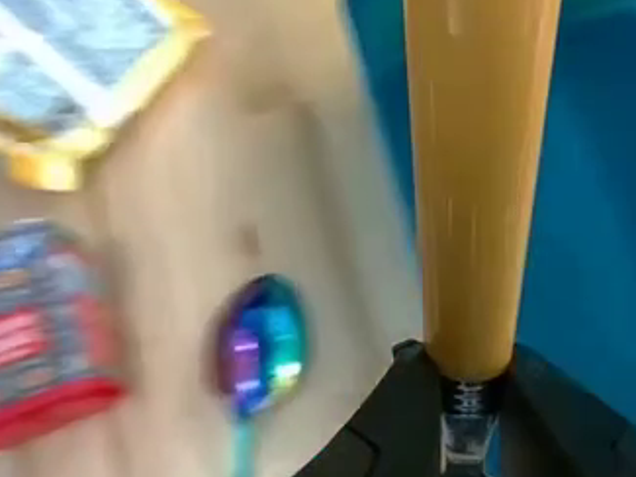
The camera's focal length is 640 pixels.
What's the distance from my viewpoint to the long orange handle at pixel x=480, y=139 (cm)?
6.8 cm

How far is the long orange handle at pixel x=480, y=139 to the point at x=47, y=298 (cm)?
25.1 cm

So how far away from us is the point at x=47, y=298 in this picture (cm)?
28.1 cm

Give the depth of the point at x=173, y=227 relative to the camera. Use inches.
13.0 in

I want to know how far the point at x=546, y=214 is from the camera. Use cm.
31.3 cm

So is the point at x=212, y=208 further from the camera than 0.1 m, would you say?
yes

